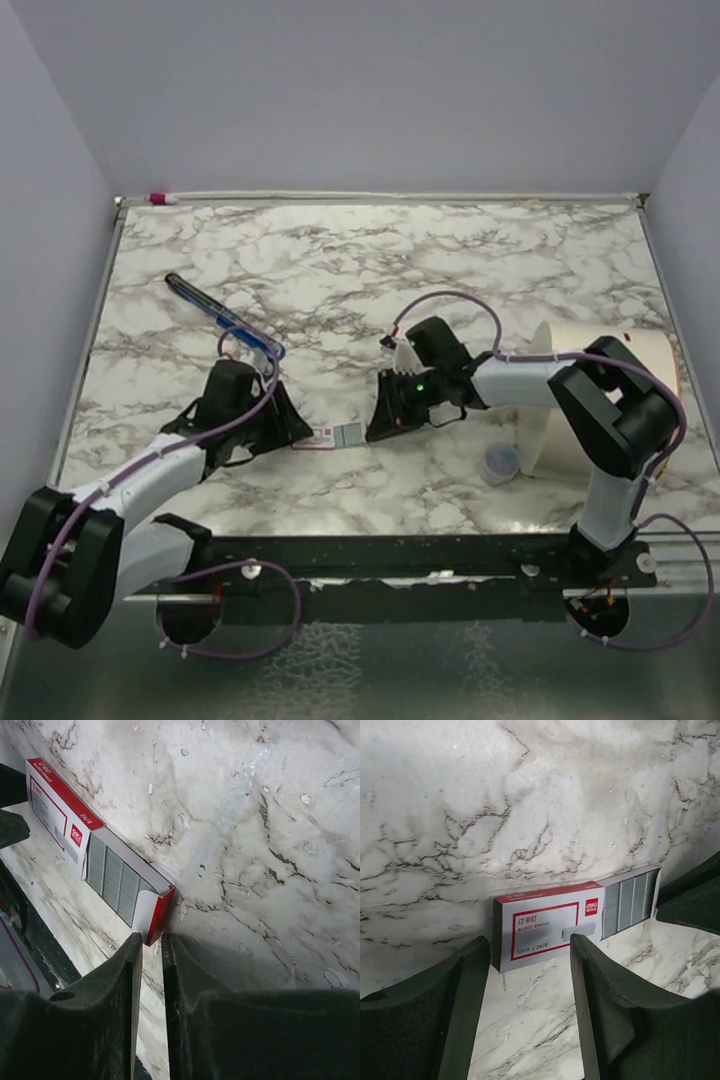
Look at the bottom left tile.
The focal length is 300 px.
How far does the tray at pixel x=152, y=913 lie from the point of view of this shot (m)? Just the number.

0.139

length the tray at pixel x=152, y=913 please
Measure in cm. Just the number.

5.8

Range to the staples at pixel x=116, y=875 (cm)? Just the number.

14.9

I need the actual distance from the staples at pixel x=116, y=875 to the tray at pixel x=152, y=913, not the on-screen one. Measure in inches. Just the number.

1.1

